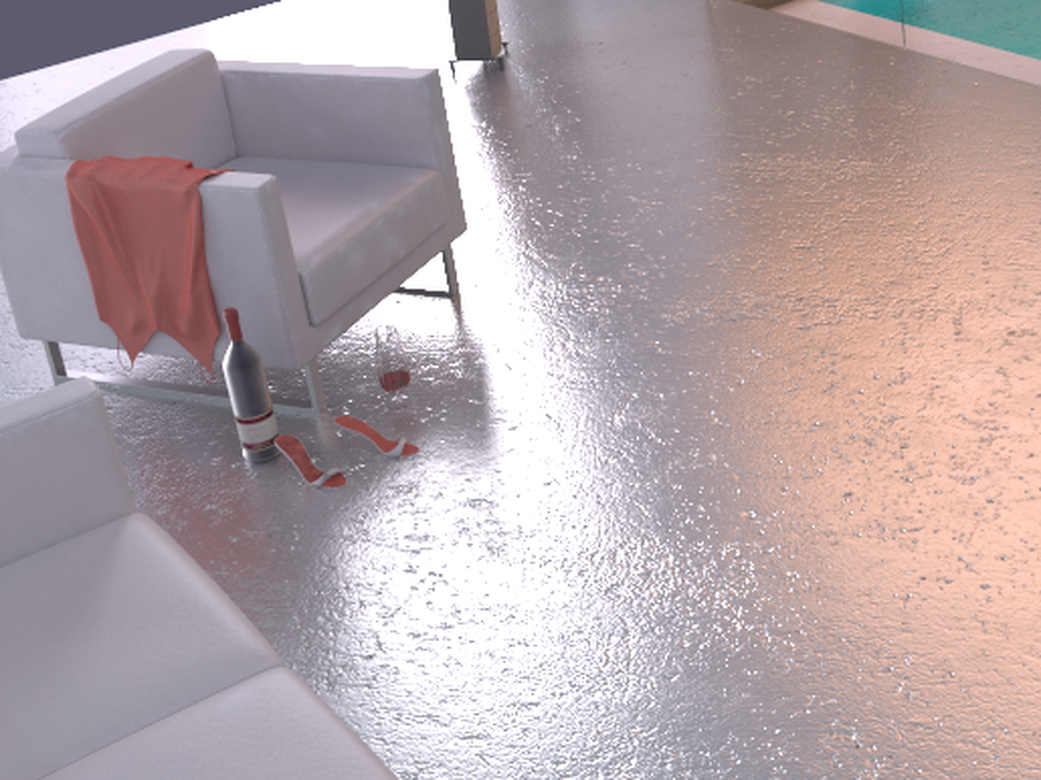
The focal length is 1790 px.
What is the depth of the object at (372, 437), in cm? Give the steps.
Opposite edges: (334, 417), (414, 455)
Actual span ≈ 23.6 cm
Apparent span = sqrt((414 - 334)^2 + (455 - 417)^2) = 89 px
Distance from the camera = focal length * actual span / apparent span = 1790 * 23.6 / 89 = 474.7 cm
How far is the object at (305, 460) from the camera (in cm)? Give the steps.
Opposite edges: (276, 436), (342, 486)
Actual span ≈ 21.6 cm
Apparent span = sqrt((342 - 276)^2 + (486 - 436)^2) = 83 px
Distance from the camera = focal length * actual span / apparent span = 1790 * 21.6 / 83 = 465.8 cm
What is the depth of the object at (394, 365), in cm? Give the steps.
Opposite edges: (382, 325), (401, 402)
Actual span ≈ 22.0 cm
Apparent span = sqrt((401 - 382)^2 + (402 - 325)^2) = 79 px
Distance from the camera = focal length * actual span / apparent span = 1790 * 22.0 / 79 = 498.5 cm
